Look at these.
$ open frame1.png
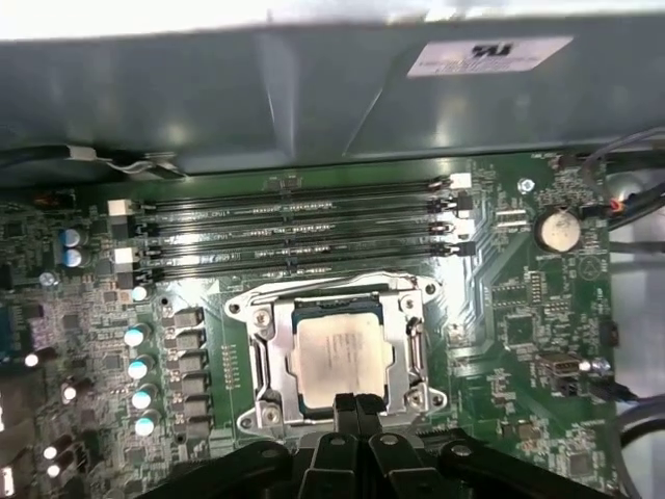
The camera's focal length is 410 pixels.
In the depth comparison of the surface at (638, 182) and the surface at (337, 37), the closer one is the surface at (337, 37).
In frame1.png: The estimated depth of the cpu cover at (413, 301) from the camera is twenty centimetres.
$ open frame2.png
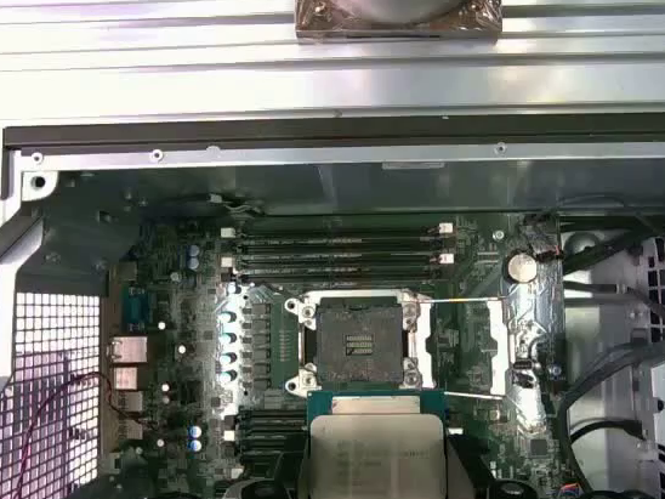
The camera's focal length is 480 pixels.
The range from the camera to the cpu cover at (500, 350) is thirty-three centimetres.
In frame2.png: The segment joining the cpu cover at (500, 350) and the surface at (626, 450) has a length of twelve centimetres.
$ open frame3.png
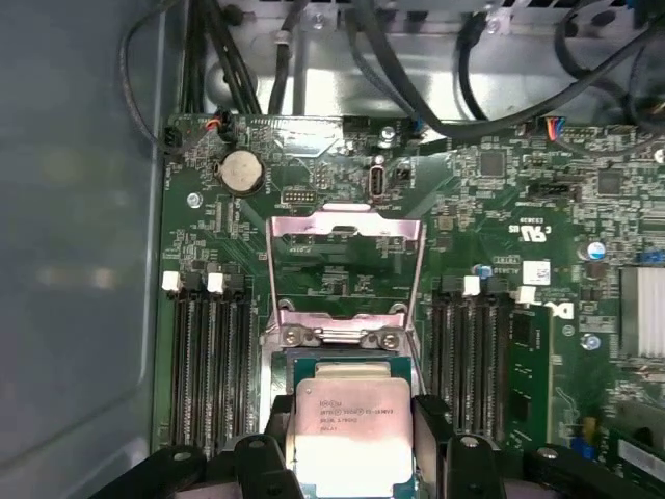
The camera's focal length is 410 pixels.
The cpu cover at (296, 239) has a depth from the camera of twenty centimetres.
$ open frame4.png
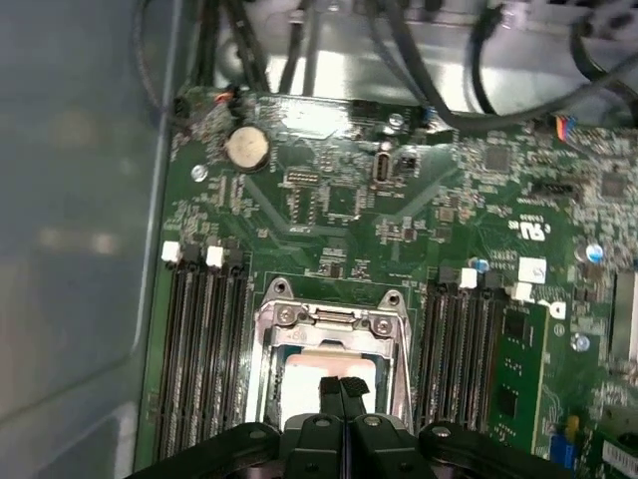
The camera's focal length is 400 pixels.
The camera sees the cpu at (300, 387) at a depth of eighteen centimetres.
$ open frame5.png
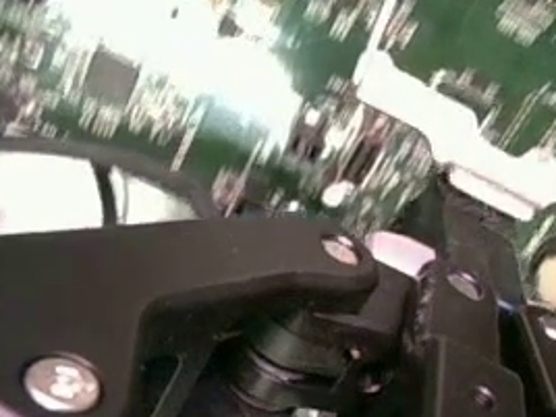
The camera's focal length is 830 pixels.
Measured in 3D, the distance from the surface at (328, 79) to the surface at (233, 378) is ten centimetres.
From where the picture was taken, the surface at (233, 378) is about eleven centimetres away.
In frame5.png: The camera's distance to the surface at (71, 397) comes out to seven centimetres.
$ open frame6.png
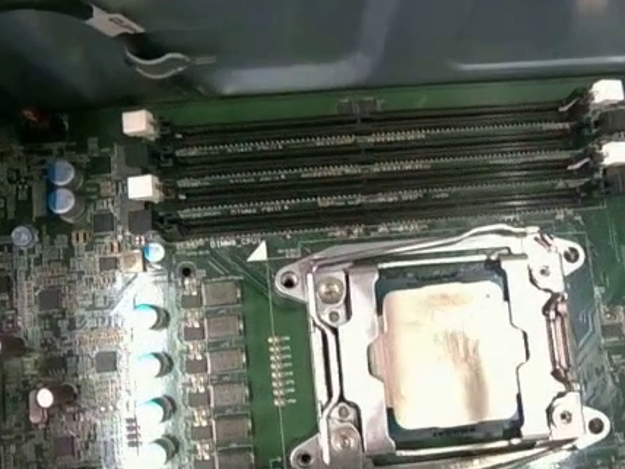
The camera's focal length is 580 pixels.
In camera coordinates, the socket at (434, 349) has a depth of eighteen centimetres.
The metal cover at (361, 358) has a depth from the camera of eighteen centimetres.
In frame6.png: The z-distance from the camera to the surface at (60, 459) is seventeen centimetres.
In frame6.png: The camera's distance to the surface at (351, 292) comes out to eighteen centimetres.
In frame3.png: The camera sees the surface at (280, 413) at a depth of fourteen centimetres.
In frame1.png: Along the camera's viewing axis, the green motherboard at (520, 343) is twenty-one centimetres out.
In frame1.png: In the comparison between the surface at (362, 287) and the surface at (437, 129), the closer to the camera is the surface at (437, 129).
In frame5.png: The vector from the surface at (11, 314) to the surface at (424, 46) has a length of thirteen centimetres.
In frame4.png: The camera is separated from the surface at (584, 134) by nineteen centimetres.
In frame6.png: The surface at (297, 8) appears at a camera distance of sixteen centimetres.
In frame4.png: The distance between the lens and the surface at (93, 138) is fourteen centimetres.
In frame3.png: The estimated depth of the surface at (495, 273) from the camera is twenty centimetres.
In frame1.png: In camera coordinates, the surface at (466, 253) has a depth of nineteen centimetres.
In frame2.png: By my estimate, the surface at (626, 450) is thirty-three centimetres from the camera.
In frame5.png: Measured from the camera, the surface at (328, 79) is nineteen centimetres away.
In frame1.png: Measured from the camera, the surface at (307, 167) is nineteen centimetres away.
